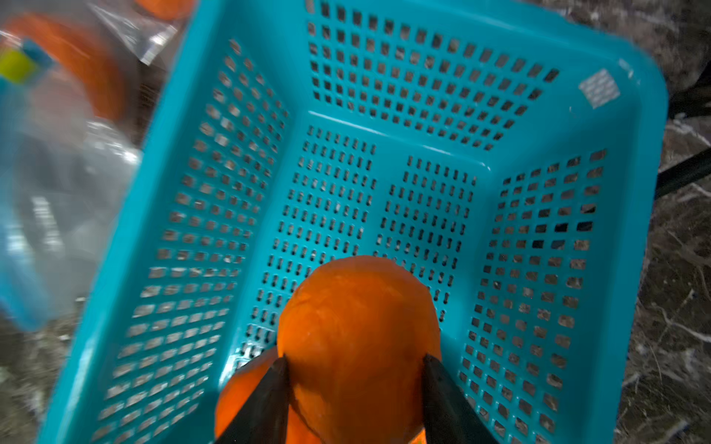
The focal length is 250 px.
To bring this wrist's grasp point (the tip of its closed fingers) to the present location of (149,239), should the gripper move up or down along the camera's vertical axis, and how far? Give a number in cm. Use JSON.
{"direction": "up", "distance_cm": 4.5}

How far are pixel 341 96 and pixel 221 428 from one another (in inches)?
9.78

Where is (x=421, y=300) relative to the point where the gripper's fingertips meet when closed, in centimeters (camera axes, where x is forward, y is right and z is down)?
(0.4, 2.7, -2.4)

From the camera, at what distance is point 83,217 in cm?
23.3

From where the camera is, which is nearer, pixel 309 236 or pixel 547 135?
pixel 547 135

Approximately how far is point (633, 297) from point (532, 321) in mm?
54

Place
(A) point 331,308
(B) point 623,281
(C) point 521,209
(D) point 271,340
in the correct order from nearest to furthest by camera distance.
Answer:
(A) point 331,308
(B) point 623,281
(C) point 521,209
(D) point 271,340

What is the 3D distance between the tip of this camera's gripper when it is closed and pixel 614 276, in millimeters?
140

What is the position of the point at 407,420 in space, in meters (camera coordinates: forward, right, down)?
(0.082, 0.018, 0.059)

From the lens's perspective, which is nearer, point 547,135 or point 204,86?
point 204,86

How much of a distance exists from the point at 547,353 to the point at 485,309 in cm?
6.0

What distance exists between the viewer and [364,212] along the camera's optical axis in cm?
23.5

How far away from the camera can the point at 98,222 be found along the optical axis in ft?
0.764

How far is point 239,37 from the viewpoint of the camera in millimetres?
159

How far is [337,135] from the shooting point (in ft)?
0.795

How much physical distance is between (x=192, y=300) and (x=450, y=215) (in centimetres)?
22.3

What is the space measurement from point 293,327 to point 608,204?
17.6 cm

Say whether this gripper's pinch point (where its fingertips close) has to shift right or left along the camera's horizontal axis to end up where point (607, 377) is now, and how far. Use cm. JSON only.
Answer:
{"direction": "right", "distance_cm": 12.6}

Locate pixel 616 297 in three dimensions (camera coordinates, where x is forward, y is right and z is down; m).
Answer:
(0.126, 0.134, 0.033)

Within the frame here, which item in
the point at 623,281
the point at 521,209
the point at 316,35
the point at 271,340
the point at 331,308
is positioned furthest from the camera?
the point at 271,340

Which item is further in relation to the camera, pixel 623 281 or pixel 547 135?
pixel 547 135

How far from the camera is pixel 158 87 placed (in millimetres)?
245

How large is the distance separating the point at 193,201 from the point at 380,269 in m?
0.134

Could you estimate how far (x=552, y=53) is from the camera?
141 millimetres

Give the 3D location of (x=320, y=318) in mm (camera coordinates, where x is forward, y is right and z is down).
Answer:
(86, -11, 29)

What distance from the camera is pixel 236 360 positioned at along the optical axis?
223mm

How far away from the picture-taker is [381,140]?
0.787 feet
